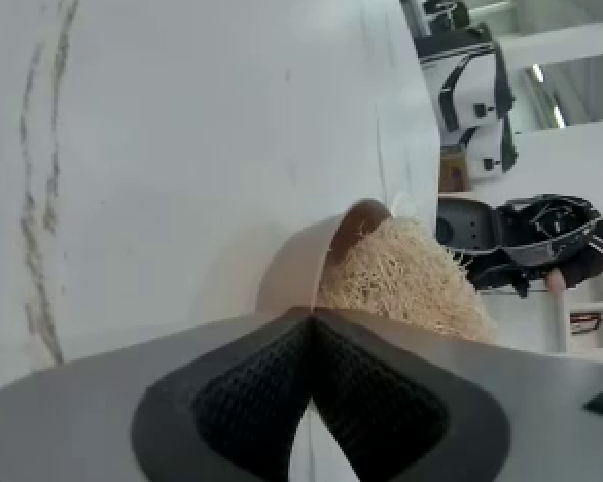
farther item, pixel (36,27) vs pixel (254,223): Pixel (254,223).
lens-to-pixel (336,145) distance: 23.5 centimeters.
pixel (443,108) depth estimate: 190.3 centimeters.
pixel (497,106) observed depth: 176.0 centimeters.
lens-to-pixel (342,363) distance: 9.6 centimeters.
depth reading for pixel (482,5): 411.6 centimeters.
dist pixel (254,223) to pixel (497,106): 227.3 centimeters.
